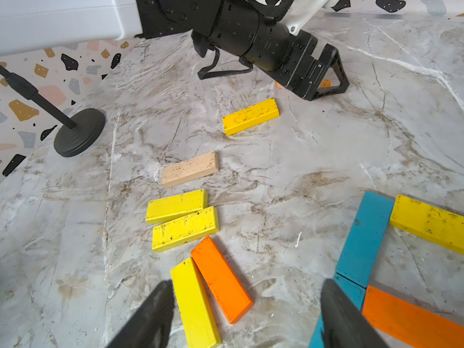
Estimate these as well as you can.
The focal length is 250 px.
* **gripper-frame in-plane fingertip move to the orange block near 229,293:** left: 2 cm, then down: 15 cm
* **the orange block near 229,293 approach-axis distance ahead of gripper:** 11 cm
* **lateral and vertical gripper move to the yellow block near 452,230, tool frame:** right: 19 cm, then down: 7 cm
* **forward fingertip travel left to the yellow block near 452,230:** 11 cm
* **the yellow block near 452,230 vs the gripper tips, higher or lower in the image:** higher
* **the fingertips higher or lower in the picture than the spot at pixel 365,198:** lower
